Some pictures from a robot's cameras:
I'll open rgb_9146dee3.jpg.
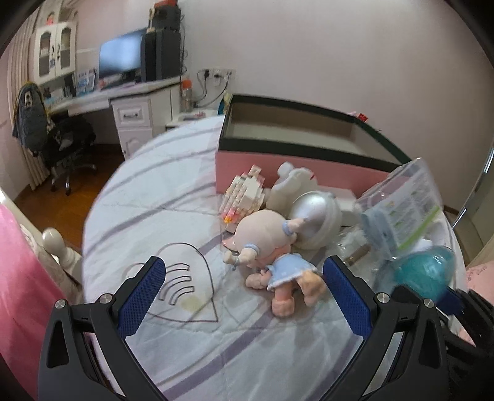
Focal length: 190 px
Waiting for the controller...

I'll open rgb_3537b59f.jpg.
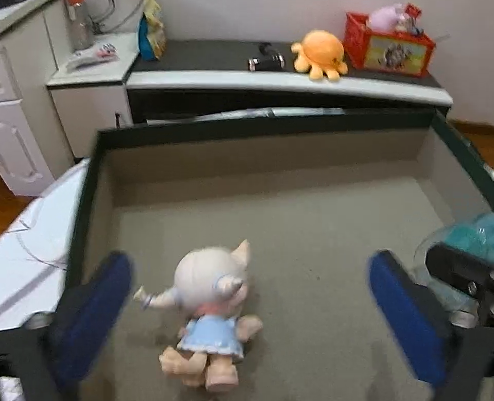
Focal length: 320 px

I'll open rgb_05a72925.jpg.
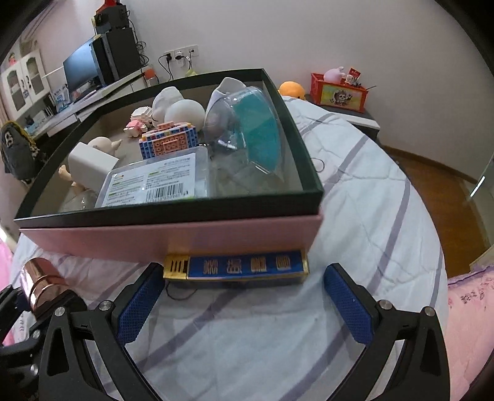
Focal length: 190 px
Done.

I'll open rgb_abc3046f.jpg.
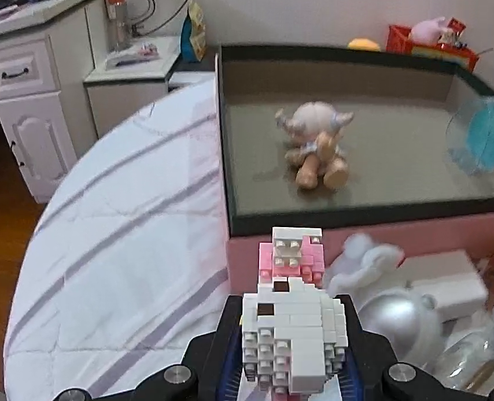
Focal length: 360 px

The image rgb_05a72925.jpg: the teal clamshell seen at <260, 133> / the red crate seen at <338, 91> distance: 1087 millimeters
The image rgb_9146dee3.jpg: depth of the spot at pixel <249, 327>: 96 millimeters
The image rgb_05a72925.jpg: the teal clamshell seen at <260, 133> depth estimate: 121 millimeters
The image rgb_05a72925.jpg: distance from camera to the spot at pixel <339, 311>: 82 millimeters
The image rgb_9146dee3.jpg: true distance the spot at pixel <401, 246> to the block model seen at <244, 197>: 133 millimeters
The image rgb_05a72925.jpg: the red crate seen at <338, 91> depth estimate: 828 millimeters
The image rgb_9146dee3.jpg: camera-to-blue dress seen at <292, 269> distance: 104 millimeters
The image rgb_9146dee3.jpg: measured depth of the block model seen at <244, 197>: 137 millimeters
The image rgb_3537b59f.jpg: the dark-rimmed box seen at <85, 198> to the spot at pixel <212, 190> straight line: 99 millimeters
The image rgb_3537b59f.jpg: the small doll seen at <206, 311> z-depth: 150 millimeters
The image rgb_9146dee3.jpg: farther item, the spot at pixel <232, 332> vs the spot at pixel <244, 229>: the spot at pixel <244, 229>
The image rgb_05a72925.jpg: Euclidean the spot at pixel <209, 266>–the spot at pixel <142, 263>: 56 millimeters
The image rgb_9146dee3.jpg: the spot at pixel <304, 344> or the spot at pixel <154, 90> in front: the spot at pixel <304, 344>
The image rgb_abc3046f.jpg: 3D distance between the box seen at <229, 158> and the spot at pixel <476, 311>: 175 millimeters
